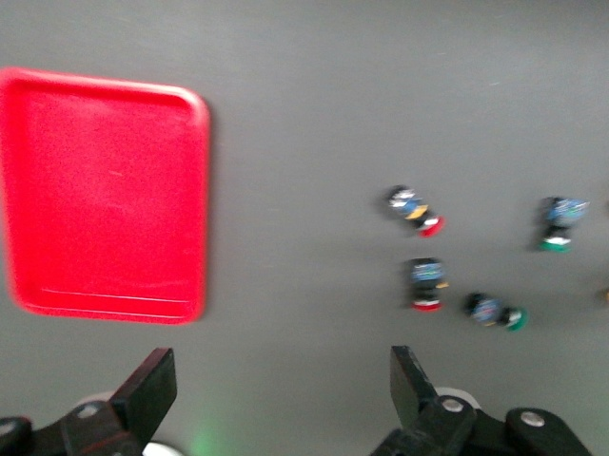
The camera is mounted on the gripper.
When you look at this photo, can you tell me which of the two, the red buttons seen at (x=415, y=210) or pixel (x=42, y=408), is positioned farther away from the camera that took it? pixel (x=42, y=408)
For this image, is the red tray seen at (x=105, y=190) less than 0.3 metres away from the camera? No.
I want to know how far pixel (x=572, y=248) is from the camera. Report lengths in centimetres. 56.0
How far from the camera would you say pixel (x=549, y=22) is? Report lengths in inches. 18.9
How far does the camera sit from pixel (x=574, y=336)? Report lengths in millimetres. 599
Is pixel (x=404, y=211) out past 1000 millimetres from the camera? No.
